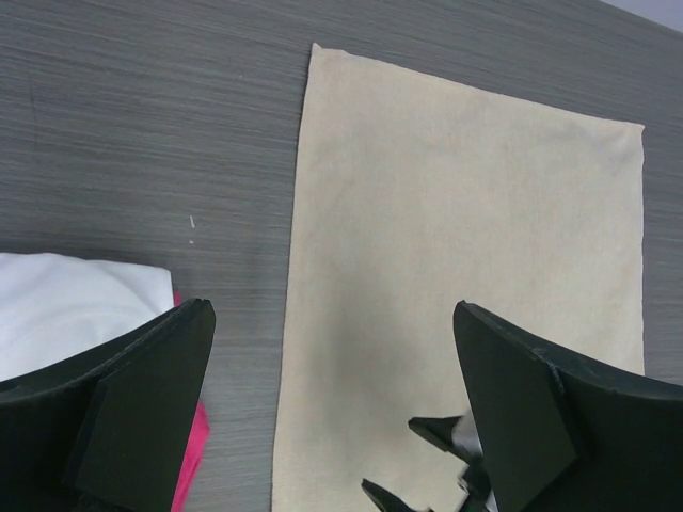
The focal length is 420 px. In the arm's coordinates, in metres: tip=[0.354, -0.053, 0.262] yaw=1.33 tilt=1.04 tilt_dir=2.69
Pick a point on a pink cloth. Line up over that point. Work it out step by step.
Pink cloth: at (197, 440)
Spot straight below the gripper: (242, 311)
Error right in the image ≈ -0.035 m
Error up in the image ≈ -0.100 m
Image right, in the arm's axes = (cos(yaw), sin(yaw)) = (cos(1.33), sin(1.33)) = (0.238, 0.971)
Image up, in the arm's axes = (-sin(yaw), cos(yaw)) = (-0.971, 0.238)
Move = error right × image right + error up × image up = -0.035 × (0.238, 0.971) + (-0.100) × (-0.971, 0.238) = (0.089, -0.058) m
New position = tip + move = (0.354, -0.053) + (0.089, -0.058) = (0.443, -0.111) m
Distance to move = √(0.089² + (-0.058)²) = 0.106 m
Lined up before moving (within 0.02 m)? 0.106 ≥ 0.02, so no
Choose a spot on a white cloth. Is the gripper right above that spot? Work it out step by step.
White cloth: at (65, 304)
Spot straight below the gripper: (242, 311)
Error right in the image ≈ -0.127 m
Error up in the image ≈ 0.005 m
Image right, in the arm's axes = (cos(yaw), sin(yaw)) = (cos(1.33), sin(1.33)) = (0.238, 0.971)
Image up, in the arm's axes = (-sin(yaw), cos(yaw)) = (-0.971, 0.238)
Move = error right × image right + error up × image up = -0.127 × (0.238, 0.971) + 0.005 × (-0.971, 0.238) = (-0.035, -0.122) m
New position = tip + move = (0.354, -0.053) + (-0.035, -0.122) = (0.319, -0.175) m
Distance to move = √((-0.035)² + (-0.122)²) = 0.127 m
Lined up (within 0.02 m)? 0.127 ≥ 0.02, so no
